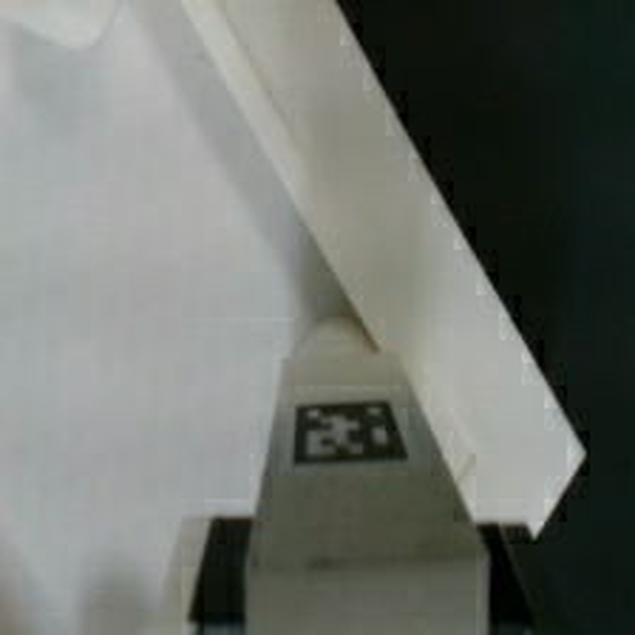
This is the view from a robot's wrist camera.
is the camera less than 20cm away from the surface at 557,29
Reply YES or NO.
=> YES.
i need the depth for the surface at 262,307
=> Roughly 14cm.
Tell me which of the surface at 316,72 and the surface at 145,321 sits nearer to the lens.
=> The surface at 316,72.
